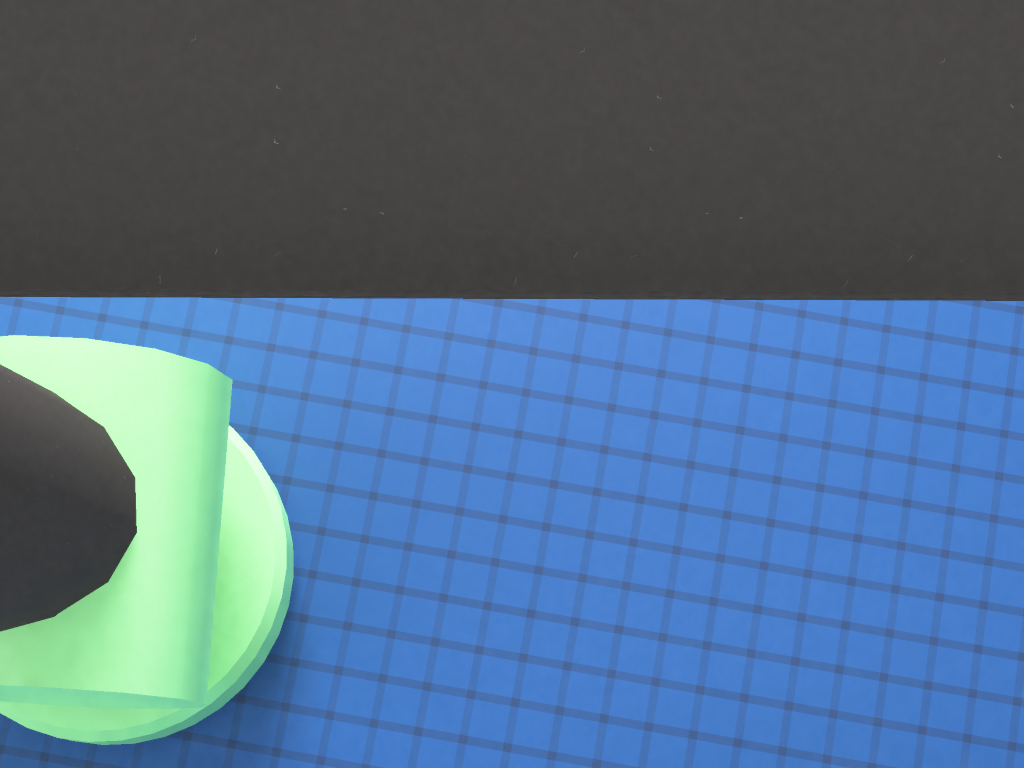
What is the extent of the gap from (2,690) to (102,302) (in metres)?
0.212

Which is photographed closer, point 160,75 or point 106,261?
point 160,75

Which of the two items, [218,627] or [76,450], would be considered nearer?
[76,450]

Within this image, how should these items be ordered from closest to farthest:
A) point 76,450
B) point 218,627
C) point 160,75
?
point 160,75 < point 76,450 < point 218,627

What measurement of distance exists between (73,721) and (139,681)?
0.112 meters

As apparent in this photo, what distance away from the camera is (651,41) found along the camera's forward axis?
26.2cm

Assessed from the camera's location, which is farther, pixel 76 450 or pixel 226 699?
pixel 226 699

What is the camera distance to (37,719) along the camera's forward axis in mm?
735

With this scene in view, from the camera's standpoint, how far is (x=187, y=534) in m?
0.660

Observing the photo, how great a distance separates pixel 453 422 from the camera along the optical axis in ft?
2.621

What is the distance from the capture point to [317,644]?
77.7 cm

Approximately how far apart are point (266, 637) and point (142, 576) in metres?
0.114

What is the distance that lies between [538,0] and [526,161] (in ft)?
0.073

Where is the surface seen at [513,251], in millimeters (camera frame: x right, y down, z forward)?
(0, -19, 279)

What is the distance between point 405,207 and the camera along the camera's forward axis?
0.877 ft

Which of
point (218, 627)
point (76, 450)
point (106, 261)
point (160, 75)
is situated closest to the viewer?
point (160, 75)

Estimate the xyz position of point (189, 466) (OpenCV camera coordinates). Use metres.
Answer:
(-0.112, 0.029, 0.665)

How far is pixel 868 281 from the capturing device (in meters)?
0.297

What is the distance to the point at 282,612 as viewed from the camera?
30.11 inches

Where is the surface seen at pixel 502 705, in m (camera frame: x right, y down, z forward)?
(-0.004, 0.130, 0.772)

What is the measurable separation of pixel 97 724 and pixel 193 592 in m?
0.106

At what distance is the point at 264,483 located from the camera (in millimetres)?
758

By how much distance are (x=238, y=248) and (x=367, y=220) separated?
1.9 centimetres
